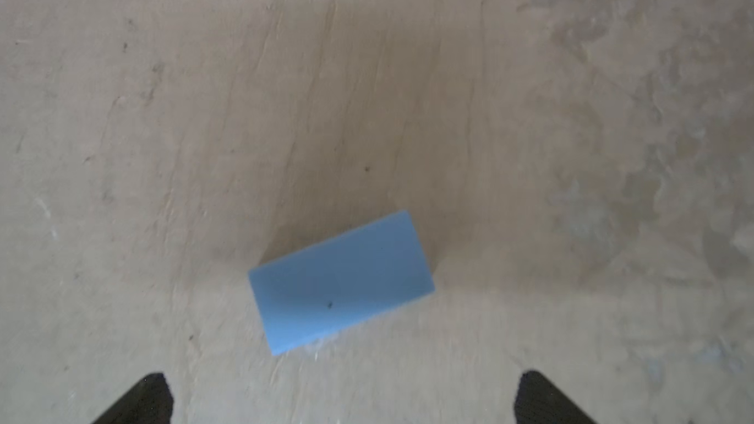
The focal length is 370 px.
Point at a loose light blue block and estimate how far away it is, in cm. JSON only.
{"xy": [342, 282], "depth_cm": 12.9}
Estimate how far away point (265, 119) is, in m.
0.152
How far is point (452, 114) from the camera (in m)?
0.150
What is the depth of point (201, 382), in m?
0.142
